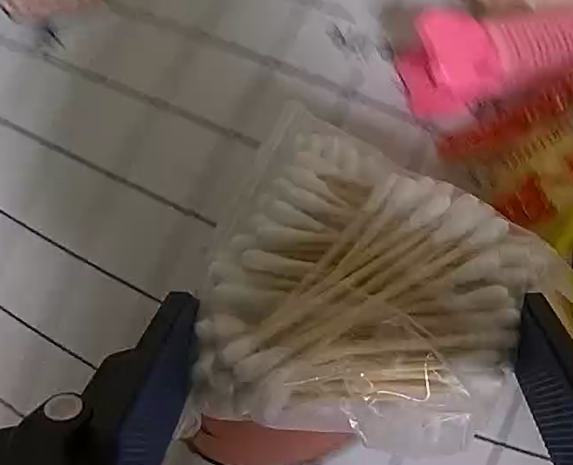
How far is the surface at (288, 155) located from the surface at (35, 399)? (in mm)
Answer:
114
Tell me how much more distant the surface at (42, 192) is than the surface at (288, 155). (in mm)
Answer:
36
I'd like to know the distance between the surface at (42, 192) and the surface at (181, 194). (in mm)
Answer:
50
the camera and the surface at (192, 371) less than 63 mm apart? Reply YES or NO.
Answer:
NO
What's farther from the viewpoint: the surface at (308, 364) or the surface at (181, 194)?
Answer:
surface at (181, 194)
What's the length of the vector from the surface at (192, 371) to the surface at (308, 364)? (in mm)
Answer:
25
